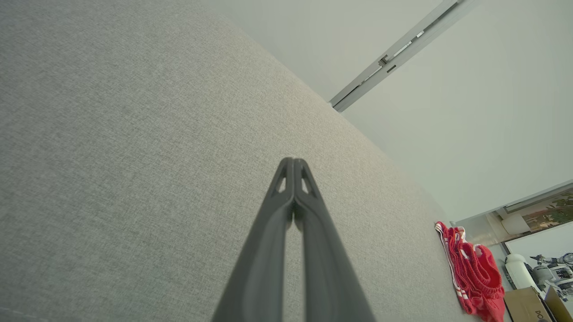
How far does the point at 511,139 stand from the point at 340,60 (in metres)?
0.790

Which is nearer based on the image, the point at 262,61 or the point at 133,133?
the point at 133,133

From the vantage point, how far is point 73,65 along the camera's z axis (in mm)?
180

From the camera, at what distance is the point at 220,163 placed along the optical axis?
0.737 ft

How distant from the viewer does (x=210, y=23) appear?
356 mm

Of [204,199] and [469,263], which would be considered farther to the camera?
[469,263]

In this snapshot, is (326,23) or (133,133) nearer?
(133,133)

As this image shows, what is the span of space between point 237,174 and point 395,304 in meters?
0.283

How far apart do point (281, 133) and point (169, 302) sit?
8.74 inches

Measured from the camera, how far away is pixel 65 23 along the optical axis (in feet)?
0.641

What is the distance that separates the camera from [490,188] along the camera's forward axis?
1027mm

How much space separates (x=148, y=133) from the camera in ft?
0.637

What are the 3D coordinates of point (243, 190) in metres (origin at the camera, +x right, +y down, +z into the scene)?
(-0.044, 0.039, 0.227)

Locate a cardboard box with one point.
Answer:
[526,304]

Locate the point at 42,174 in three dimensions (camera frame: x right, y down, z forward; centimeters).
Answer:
(-16.3, 1.4, 13.7)

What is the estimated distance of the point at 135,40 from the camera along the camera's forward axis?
237mm

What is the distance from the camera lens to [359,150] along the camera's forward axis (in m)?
0.458

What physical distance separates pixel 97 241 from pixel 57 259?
22 mm
